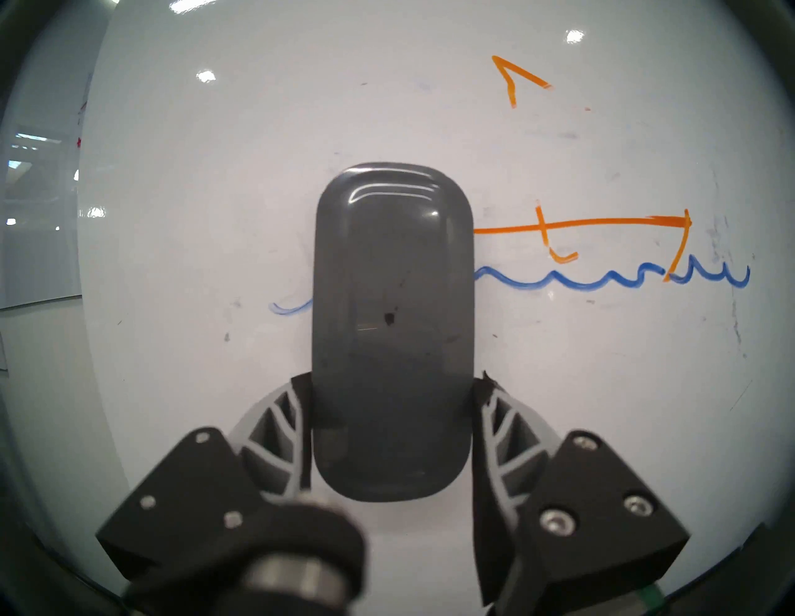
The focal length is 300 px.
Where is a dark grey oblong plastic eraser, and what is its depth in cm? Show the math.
Pixel: (393, 309)
Edges: (391, 500), (395, 163)
Span in the image = √((395 - 391)² + (500 - 163)²) = 337 px
Actual span ≈ 13.0 cm
Depth = focal length × actual span / span in the image = 300 × 13.0 / 337 = 11.6 cm
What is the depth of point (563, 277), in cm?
13.1
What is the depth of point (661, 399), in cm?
13.2
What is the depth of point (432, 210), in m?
0.116
